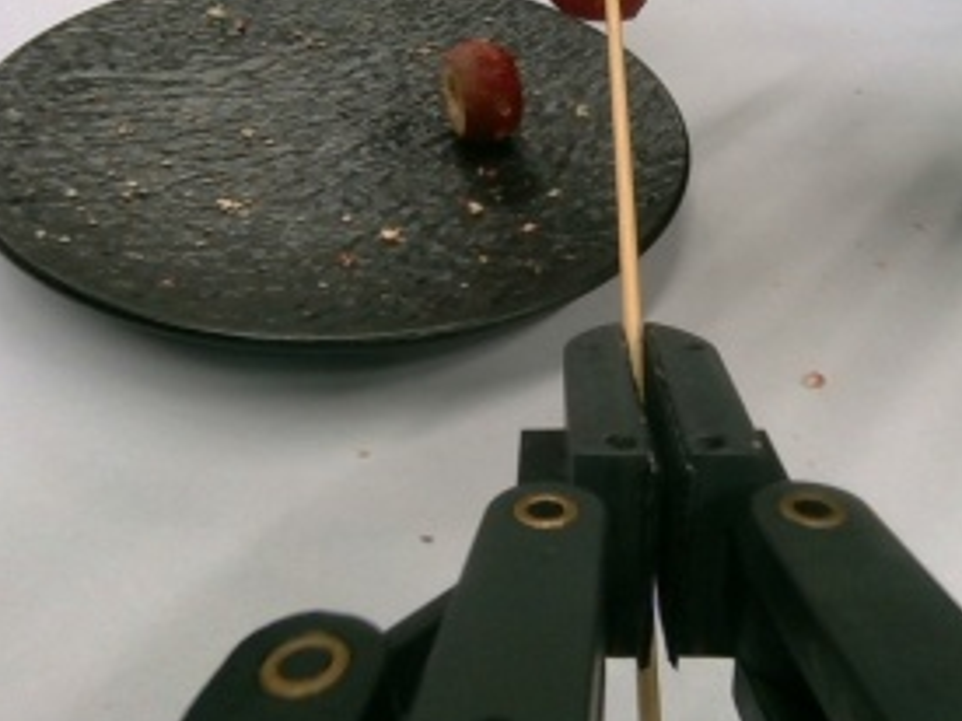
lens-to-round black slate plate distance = 0.22 m
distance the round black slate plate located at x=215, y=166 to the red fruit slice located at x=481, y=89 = 0.08 m
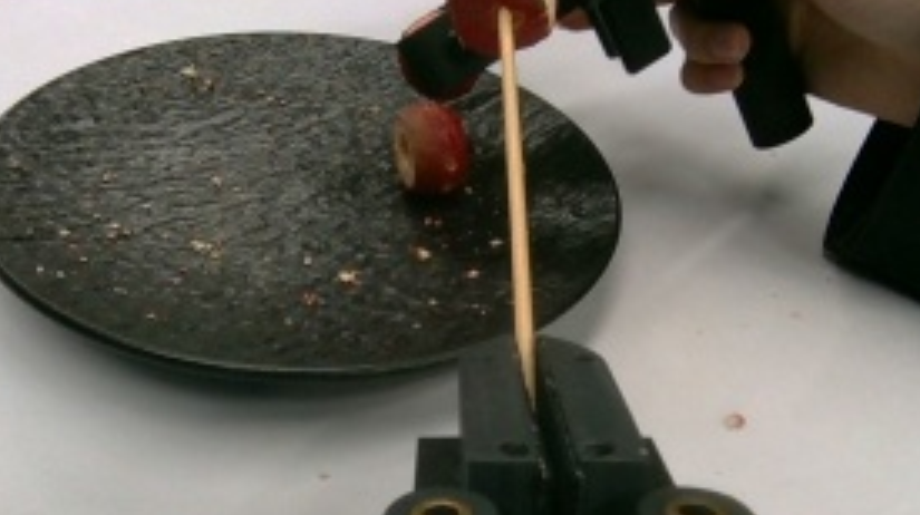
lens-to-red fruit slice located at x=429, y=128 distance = 0.24 m
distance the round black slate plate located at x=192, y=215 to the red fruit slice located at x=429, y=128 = 0.08 m
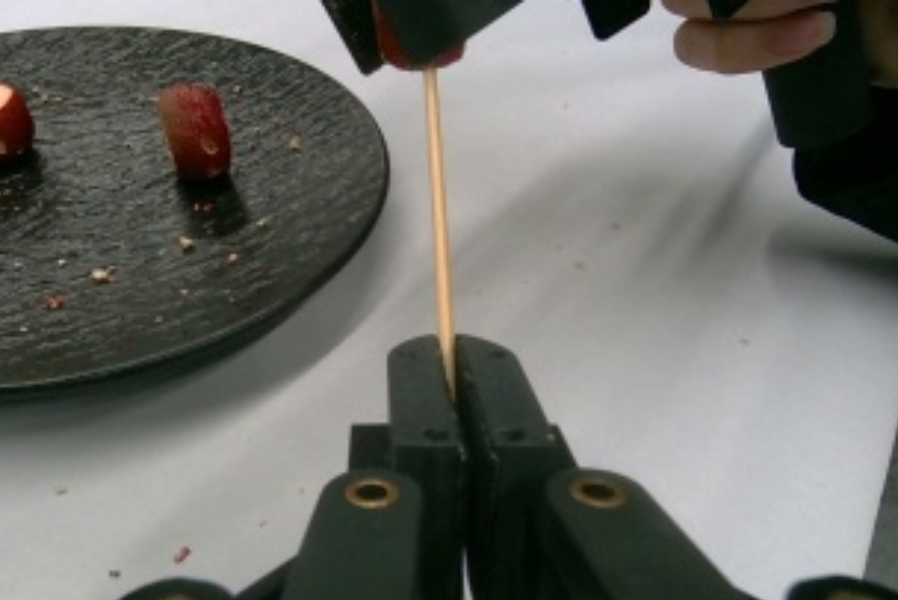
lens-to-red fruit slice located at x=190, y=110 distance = 0.21 m
